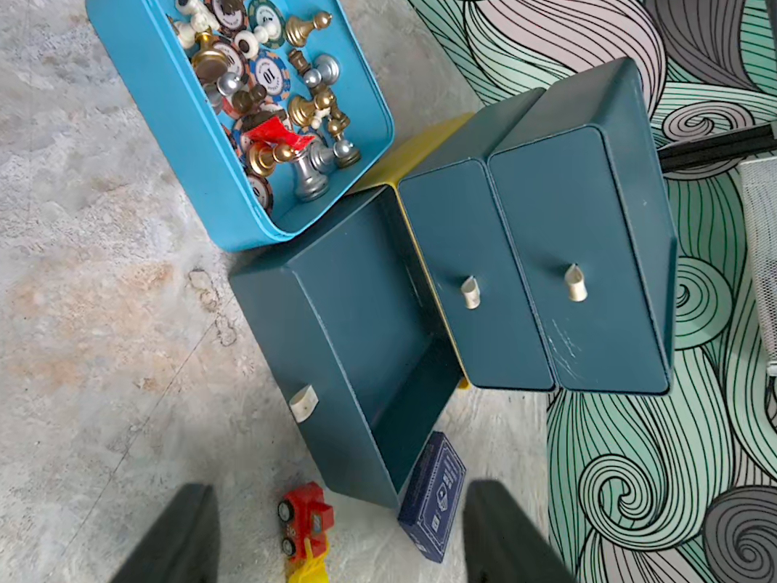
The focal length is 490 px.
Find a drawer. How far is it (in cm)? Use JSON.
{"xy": [332, 294], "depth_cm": 41.6}
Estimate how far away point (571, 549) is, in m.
0.733
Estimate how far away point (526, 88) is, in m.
0.765
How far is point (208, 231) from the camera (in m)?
0.336
